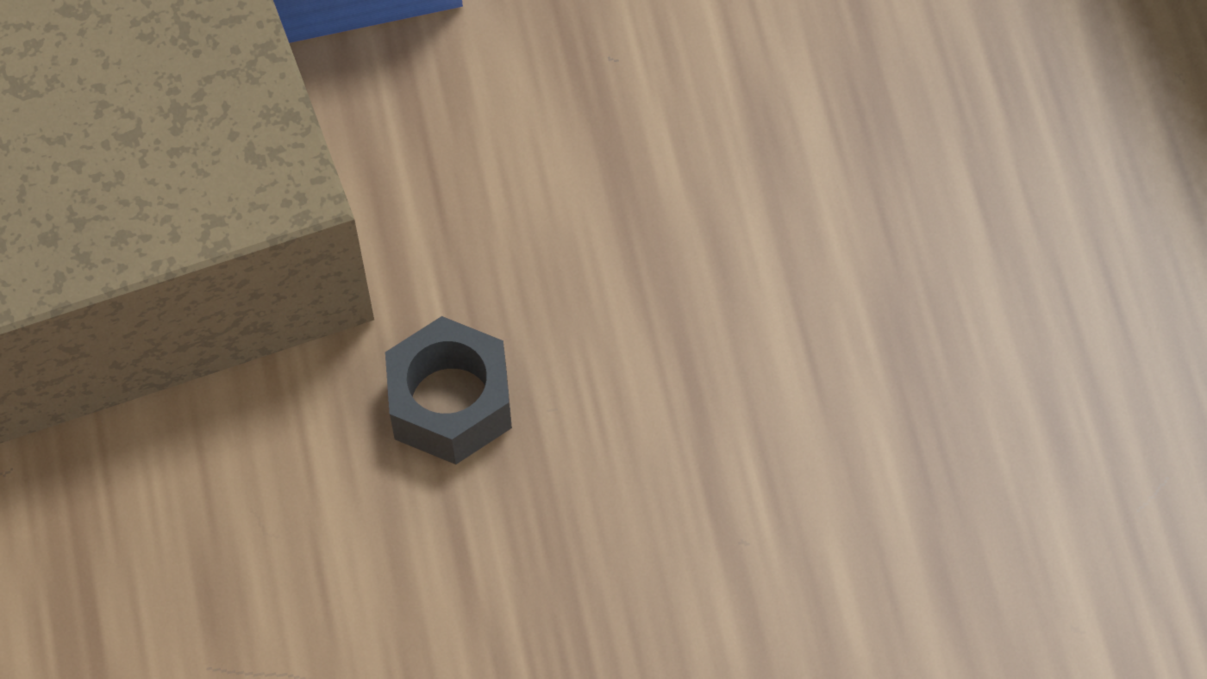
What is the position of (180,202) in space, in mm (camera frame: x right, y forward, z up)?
(-66, 475, 21)

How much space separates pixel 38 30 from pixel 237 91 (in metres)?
0.035

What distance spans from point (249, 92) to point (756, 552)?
109mm

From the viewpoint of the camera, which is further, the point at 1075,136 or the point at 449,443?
the point at 1075,136

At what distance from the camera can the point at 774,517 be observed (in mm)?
488

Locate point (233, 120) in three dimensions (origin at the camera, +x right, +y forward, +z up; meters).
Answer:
(-0.059, 0.481, 0.035)

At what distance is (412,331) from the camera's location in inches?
19.86

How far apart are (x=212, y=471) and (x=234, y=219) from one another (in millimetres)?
46

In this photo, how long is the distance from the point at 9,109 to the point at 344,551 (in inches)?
3.47

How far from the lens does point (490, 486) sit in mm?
492

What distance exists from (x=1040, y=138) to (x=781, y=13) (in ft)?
0.166

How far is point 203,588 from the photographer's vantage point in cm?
48.5

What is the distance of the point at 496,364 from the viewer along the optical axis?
490mm

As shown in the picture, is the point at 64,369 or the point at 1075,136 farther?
the point at 1075,136

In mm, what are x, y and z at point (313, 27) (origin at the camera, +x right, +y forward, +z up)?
(-50, 527, 54)

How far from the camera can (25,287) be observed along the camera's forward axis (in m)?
0.468

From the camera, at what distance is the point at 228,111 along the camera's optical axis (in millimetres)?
482

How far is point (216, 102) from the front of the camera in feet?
1.583

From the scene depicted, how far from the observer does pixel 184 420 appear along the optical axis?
1.634ft

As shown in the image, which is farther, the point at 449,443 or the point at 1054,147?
the point at 1054,147

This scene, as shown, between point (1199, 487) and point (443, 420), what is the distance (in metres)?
0.122
